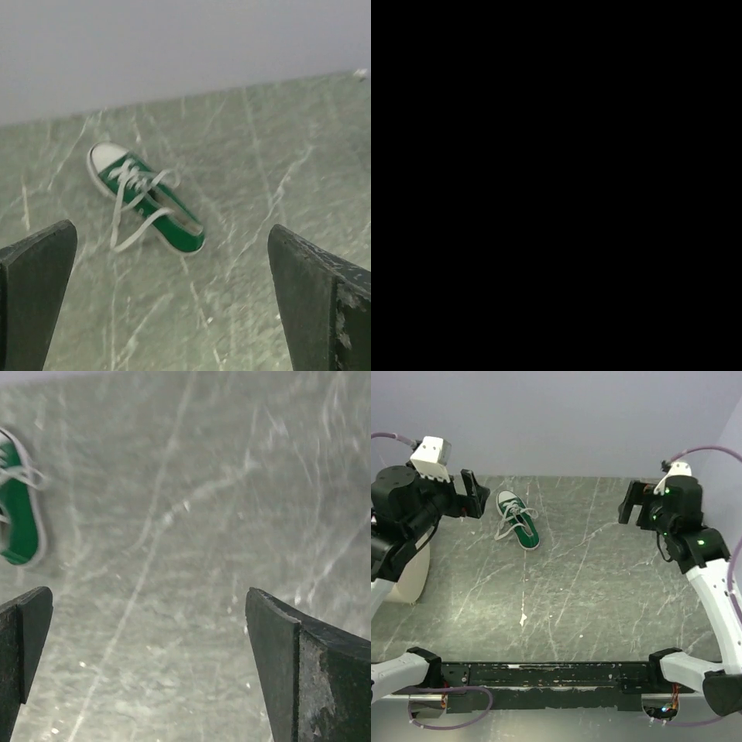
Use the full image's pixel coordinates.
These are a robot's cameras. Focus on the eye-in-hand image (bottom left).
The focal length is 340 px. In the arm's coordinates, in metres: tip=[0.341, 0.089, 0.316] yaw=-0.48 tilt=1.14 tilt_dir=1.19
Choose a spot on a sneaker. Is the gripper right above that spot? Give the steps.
Sneaker: pixel (9, 503)
Going straight down, the gripper lands at: (206, 628)
Gap right in the picture ≈ -0.276 m
Gap up in the picture ≈ 0.178 m
Picture right, in the arm's axes = (cos(yaw), sin(yaw)) = (cos(-0.48), sin(-0.48)) = (0.887, -0.462)
Picture up, in the arm's axes = (-sin(yaw), cos(yaw)) = (0.462, 0.887)
Move = gap right × picture right + gap up × picture up = -0.276 × (0.887, -0.462) + 0.178 × (0.462, 0.887) = (-0.163, 0.285) m
New position = tip + move = (0.341, 0.089) + (-0.163, 0.285) = (0.178, 0.374) m
Length of the move = √((-0.163)² + 0.285²) = 0.328 m
Lined up (within 0.02 m)? 0.328 ≥ 0.02, so no
